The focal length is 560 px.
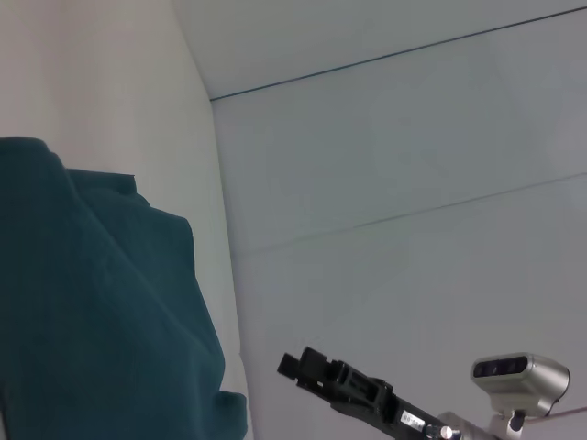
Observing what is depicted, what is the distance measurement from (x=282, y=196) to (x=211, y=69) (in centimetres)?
30.9

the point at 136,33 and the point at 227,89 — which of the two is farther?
the point at 227,89

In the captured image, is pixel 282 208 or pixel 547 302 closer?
pixel 547 302

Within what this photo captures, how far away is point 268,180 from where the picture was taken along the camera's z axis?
3.613 feet

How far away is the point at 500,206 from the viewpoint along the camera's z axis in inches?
38.92

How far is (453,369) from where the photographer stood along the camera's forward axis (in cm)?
86.1

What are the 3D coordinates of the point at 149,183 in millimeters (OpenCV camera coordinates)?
(-148, -44, 604)

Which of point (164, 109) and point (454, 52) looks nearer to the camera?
point (164, 109)

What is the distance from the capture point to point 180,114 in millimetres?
859

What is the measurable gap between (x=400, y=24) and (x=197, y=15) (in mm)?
399

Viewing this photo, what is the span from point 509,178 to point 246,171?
494mm

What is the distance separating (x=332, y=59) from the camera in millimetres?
1169

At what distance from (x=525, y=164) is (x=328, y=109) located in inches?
15.56

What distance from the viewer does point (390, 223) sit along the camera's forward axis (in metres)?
1.01

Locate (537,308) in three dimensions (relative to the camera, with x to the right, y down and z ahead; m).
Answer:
(0.393, 0.133, 0.889)

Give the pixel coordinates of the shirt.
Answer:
(92, 303)

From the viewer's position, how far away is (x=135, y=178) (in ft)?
1.82

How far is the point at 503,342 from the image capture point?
0.87 meters
